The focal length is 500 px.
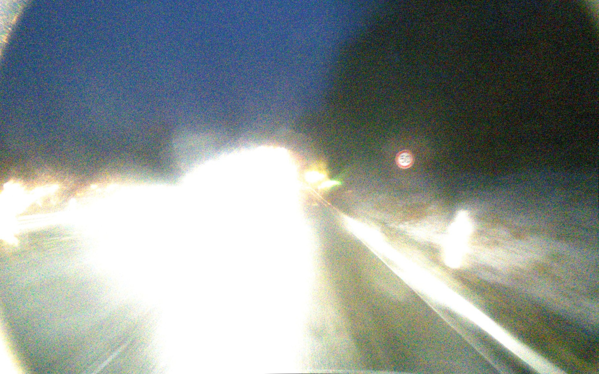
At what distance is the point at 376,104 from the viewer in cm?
1713

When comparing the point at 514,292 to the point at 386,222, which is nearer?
the point at 514,292

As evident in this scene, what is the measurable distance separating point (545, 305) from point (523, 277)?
133 centimetres

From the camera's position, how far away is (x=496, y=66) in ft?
56.2

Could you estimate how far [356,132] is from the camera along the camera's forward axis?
17.3 m

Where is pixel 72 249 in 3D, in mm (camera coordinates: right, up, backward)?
(-5488, -1470, -11905)

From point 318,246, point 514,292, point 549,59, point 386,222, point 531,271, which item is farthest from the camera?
point 386,222

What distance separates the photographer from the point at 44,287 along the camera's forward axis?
728 cm

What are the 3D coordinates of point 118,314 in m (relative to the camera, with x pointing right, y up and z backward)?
(-2.19, -1.46, -5.92)

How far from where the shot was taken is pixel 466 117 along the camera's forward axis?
19.3 metres

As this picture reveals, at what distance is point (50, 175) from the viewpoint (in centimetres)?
1167

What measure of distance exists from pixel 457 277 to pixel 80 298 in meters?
5.35

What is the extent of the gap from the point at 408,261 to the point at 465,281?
6.25 ft

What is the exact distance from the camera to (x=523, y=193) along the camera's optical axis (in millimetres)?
12183

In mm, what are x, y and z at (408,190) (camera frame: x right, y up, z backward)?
(4744, -280, -22888)

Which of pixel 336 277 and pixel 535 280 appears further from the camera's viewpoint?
pixel 336 277

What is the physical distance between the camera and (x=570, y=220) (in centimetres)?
875

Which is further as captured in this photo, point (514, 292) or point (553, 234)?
point (553, 234)

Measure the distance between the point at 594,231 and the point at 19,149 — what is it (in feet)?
38.3

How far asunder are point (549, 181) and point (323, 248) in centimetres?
555

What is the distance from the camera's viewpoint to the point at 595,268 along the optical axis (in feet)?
21.8

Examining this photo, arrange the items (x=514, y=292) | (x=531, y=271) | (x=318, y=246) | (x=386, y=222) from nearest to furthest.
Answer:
1. (x=514, y=292)
2. (x=531, y=271)
3. (x=318, y=246)
4. (x=386, y=222)

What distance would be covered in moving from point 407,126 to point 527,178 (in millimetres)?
17888
